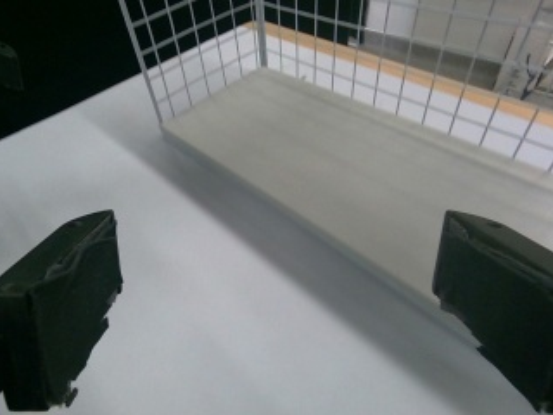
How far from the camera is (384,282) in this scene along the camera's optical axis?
25.4cm

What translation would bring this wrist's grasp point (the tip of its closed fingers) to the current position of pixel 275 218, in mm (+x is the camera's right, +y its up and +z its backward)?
(0, -3, -192)

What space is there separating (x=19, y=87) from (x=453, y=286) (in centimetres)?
25.8

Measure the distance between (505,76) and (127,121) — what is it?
1540 millimetres

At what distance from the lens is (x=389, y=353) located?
0.226 m

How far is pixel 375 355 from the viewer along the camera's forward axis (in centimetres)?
22.6

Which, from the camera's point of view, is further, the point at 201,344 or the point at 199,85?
the point at 199,85

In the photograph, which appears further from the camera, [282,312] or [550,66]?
[550,66]

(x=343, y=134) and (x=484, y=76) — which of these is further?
(x=484, y=76)

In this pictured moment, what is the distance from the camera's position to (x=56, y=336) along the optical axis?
0.061 m

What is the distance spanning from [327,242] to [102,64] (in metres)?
1.124

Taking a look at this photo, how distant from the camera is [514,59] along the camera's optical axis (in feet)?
4.737

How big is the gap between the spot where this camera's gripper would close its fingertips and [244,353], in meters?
0.147

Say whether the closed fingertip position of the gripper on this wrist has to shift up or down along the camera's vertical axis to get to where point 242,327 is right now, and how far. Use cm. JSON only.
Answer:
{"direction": "down", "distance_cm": 7.2}

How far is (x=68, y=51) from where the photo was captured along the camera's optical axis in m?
1.047

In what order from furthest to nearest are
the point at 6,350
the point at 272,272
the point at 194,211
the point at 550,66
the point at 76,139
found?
the point at 550,66 > the point at 76,139 > the point at 194,211 > the point at 272,272 > the point at 6,350

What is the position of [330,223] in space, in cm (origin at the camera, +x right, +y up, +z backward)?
(3.9, -1.2, -27.7)

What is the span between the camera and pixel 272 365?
0.226 metres

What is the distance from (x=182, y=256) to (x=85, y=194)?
0.130 meters

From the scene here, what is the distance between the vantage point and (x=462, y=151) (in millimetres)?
319

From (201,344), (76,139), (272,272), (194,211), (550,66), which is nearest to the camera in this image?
(201,344)

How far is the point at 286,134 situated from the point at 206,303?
17.6 centimetres

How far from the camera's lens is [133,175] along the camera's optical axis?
35.2 cm

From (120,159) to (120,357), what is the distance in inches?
8.18

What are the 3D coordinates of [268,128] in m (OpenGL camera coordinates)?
(-0.008, 0.076, -0.362)

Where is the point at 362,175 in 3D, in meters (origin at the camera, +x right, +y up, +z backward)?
(0.068, 0.026, -0.308)

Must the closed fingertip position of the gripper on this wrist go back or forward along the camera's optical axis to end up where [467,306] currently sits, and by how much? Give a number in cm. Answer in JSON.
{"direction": "back", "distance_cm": 2.7}
